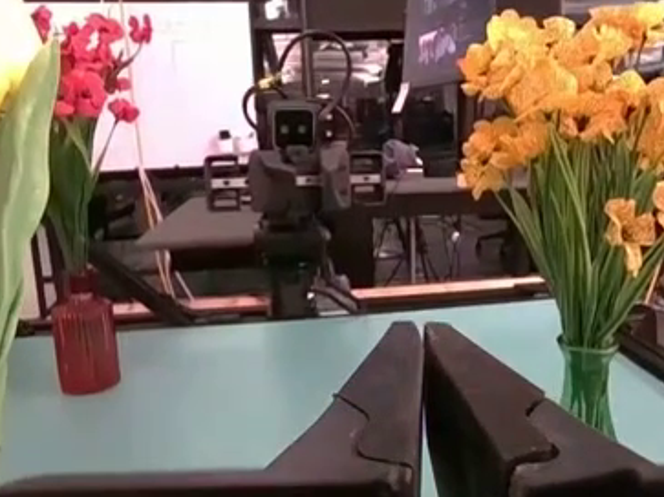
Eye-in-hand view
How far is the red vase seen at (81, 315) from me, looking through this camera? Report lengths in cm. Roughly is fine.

58 centimeters from the camera.

